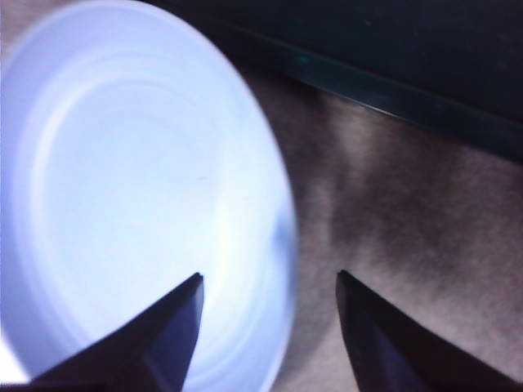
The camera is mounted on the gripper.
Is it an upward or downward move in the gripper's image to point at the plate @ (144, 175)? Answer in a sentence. For pointing at the plate, the required shift in the wrist image is up.
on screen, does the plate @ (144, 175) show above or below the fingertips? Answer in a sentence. The plate @ (144, 175) appears above the fingertips in the photo.
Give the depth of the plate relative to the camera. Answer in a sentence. The scene depth at the plate is 177 millimetres.
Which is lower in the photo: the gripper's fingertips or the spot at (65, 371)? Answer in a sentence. In the photo, the spot at (65, 371) appears lower than the gripper's fingertips.
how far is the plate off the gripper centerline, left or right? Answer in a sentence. Measured left/right from the fingertips, the plate sits 60 millimetres to the left.
